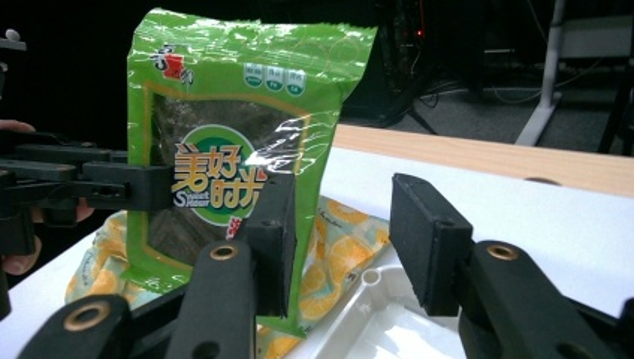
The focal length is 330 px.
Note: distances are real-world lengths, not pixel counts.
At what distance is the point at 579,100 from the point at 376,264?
173.5 cm

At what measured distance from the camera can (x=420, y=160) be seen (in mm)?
456

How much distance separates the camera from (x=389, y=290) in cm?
27.5

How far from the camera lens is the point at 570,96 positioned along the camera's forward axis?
5.109ft

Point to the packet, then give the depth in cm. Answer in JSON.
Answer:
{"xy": [232, 150], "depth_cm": 16.9}

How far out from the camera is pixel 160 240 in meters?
0.181

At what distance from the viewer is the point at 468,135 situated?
1.550m

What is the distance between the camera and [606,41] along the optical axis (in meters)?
1.264

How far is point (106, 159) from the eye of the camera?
0.190 m

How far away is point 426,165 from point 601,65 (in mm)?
1828

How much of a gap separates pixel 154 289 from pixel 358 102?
176.9 centimetres

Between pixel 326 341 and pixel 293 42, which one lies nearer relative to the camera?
pixel 293 42

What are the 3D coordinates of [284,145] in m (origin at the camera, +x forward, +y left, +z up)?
(0.166, 0.016, 0.017)

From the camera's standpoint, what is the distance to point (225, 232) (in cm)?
17.4

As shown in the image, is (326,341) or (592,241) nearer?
(326,341)

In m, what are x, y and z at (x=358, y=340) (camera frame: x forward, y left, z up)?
(0.261, -0.034, -0.130)

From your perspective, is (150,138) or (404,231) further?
(150,138)

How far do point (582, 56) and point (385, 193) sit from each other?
1.476 m
